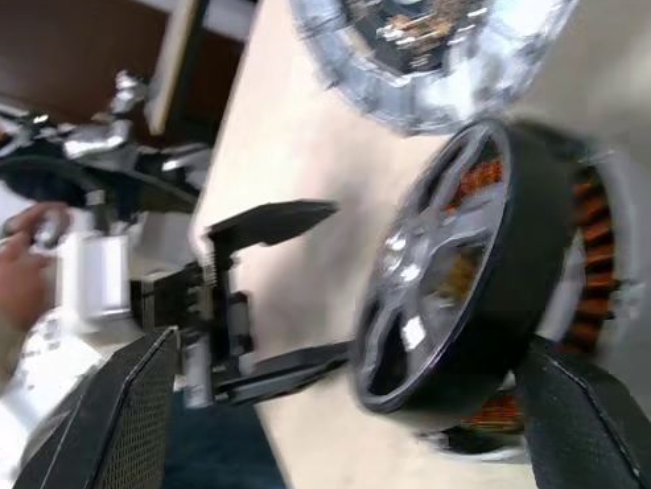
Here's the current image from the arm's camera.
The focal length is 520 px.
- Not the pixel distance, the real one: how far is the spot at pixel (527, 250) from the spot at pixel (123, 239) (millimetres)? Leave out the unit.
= 169
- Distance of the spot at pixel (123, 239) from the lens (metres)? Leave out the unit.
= 0.214
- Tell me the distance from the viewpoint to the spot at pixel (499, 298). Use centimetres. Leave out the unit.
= 9.5
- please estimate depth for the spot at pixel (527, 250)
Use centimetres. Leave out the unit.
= 9.6
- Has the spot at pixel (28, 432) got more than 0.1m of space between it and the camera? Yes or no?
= Yes.
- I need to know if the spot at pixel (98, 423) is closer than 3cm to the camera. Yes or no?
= No.
